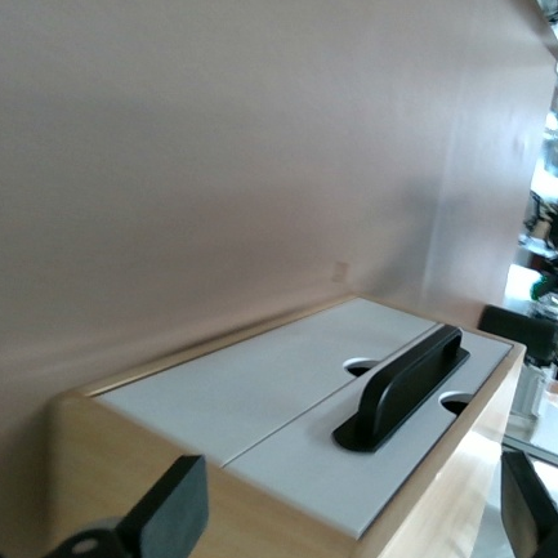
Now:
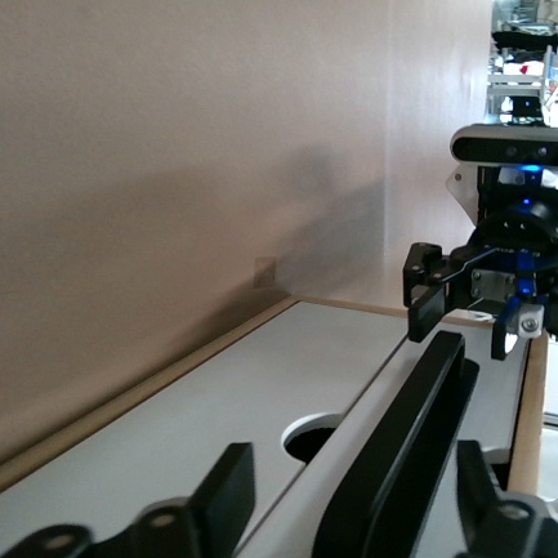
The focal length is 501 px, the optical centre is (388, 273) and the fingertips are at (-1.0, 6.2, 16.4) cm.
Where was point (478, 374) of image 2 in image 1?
[470, 359]
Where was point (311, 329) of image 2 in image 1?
[366, 314]
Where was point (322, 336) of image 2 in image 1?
[373, 320]
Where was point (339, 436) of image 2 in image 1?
[376, 368]
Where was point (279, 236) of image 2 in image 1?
[352, 249]
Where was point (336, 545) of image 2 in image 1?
[373, 397]
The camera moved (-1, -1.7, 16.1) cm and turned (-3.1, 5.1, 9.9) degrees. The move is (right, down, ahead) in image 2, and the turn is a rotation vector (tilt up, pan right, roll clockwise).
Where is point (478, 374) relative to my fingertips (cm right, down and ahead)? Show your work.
Match in image 1: (470, 359)
Lens distortion: small
Corrected for the turn = (470, 359) rotated by (3.1, -5.1, -9.9) degrees = (435, 319)
Parallax in y = 319 - 374 = -55 px
Pixels from centre = 319 - 273 = 46 px
Depth = (focal length · move down - pixels from centre · move ahead) / parallax = (501 · (-1.7) - 46 · 16.1) / (-55) = (-851.7 - 740.6) / (-55) = -1592.3 / (-55) = 29.0 cm
Right of the camera = (x - centre x) · depth / focal length = (478 - 388) · 29.0 / 501 = 5.2 cm
Down from the camera = (y - centre y) · depth / focal length = (374 - 273) · 29.0 / 501 = 5.8 cm
Offset = (right, down, depth) - fingertips = (5.2, 5.8, 29.0) - (-1.0, 6.2, 16.4) = (6.2, -0.4, 12.6) cm
Between the fingers? no
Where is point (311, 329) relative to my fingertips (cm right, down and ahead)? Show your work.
Match in image 1: (366, 314)
Lens distortion: small
Corrected for the turn = (366, 314) rotated by (3.1, -5.1, -9.9) degrees = (326, 294)
Parallax in y = 294 - 329 = -35 px
Pixels from centre = 294 - 273 = 21 px
Depth = (focal length · move down - pixels from centre · move ahead) / parallax = (501 · (-1.7) - 21 · 16.1) / (-35) = (-851.7 - 338.1) / (-35) = -1189.8 / (-35) = 34.0 cm
Right of the camera = (x - centre x) · depth / focal length = (311 - 388) · 34.0 / 501 = -5.2 cm
Down from the camera = (y - centre y) · depth / focal length = (329 - 273) · 34.0 / 501 = 3.8 cm
Offset = (right, down, depth) - fingertips = (-5.2, 3.8, 34.0) - (-1.0, 6.2, 16.4) = (-4.2, -2.4, 17.6) cm
Between the fingers? no
